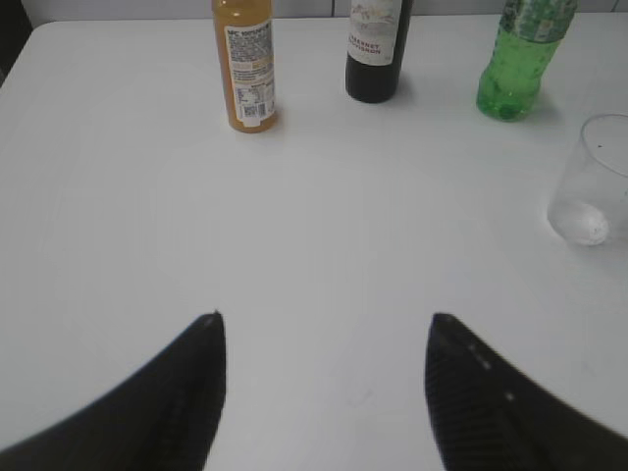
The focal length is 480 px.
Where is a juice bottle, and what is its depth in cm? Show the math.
Position in the image: (246, 66)
Endpoints: (220, 67), (273, 65)
Apparent size = √((273 − 220)² + (67 − 65)²) = 53 px
Real size ≈ 5.0 cm
Distance from the camera = focal length × real size ÷ apparent size = 480 × 5.0 ÷ 53 = 45.3 cm
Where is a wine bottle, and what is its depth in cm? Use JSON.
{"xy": [375, 51], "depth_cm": 48.9}
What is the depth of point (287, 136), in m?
0.506
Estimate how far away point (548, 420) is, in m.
0.074
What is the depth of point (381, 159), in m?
0.488
